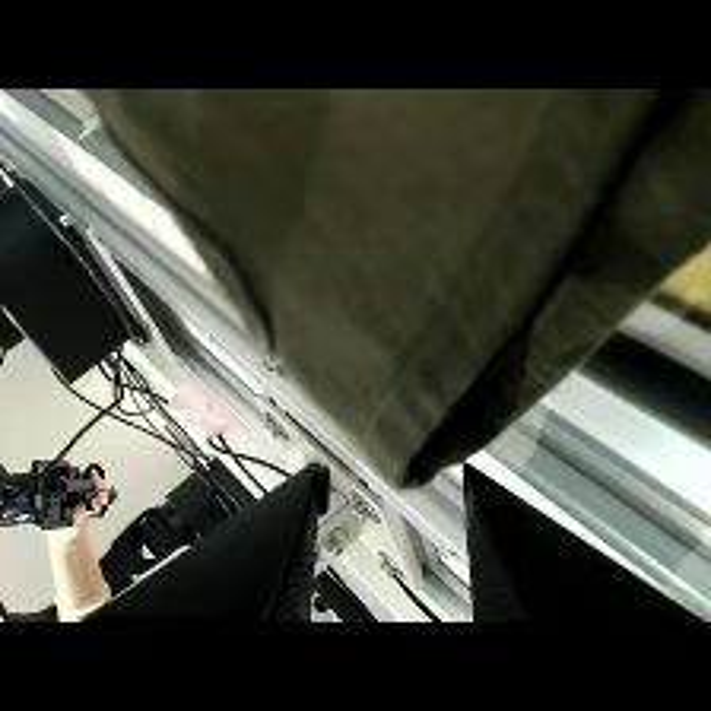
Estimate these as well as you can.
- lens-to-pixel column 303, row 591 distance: 14.7 cm
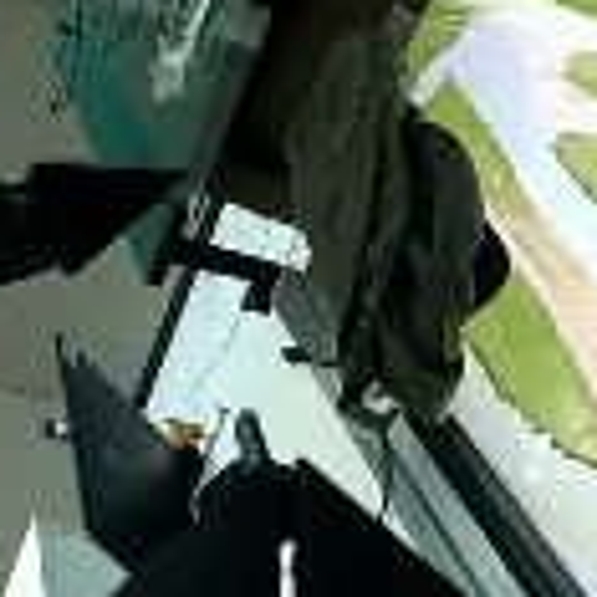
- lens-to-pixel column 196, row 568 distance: 12.6 cm
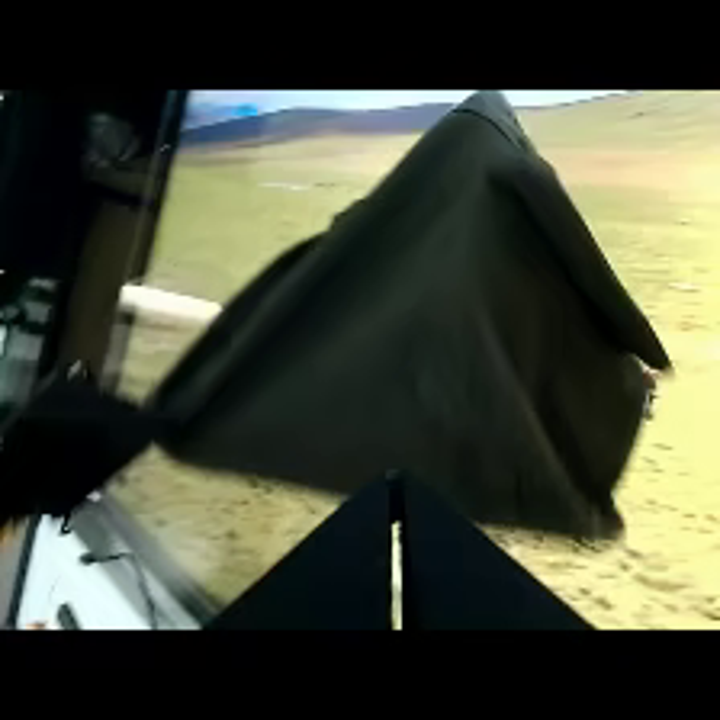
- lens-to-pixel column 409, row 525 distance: 13.5 cm
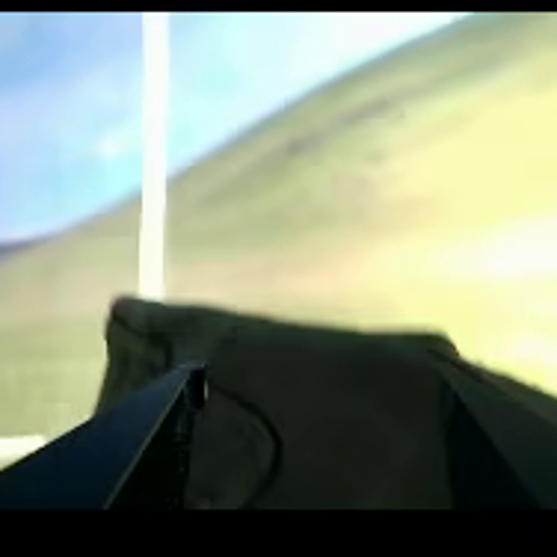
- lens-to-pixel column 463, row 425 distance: 14.4 cm
